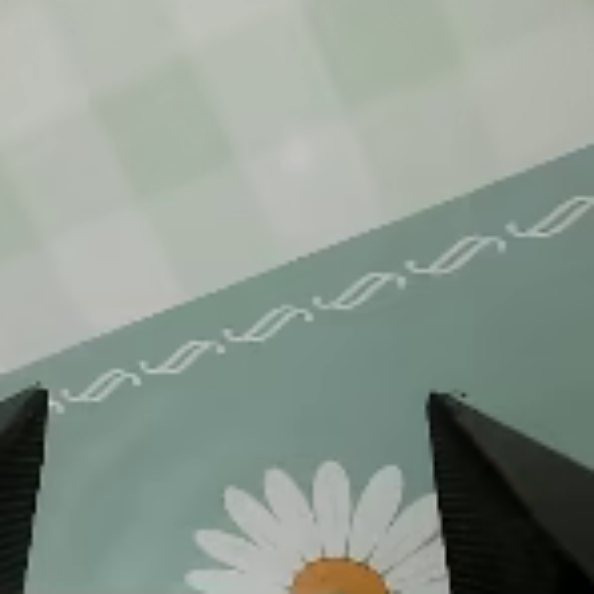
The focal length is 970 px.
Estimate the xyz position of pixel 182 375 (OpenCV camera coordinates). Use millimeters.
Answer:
(-42, 29, 356)

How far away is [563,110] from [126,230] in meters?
0.154

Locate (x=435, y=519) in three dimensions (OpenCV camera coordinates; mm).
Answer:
(50, 81, 355)

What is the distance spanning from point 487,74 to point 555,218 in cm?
5.2

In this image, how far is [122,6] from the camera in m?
0.317

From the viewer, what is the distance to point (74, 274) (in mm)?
352

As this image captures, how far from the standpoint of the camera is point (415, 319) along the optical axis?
1.101 ft

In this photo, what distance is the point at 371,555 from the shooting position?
0.366 metres

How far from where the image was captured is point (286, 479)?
362 millimetres

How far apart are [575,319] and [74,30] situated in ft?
0.640

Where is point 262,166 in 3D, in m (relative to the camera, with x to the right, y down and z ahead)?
(-0.012, -0.044, 0.327)

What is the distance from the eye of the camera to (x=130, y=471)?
1.226 feet

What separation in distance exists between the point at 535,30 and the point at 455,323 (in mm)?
99

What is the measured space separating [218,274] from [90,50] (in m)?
0.089

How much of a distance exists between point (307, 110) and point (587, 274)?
0.107m

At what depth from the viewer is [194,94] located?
0.323 m

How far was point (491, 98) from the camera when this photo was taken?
0.309 metres

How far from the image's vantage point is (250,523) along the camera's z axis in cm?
37.0
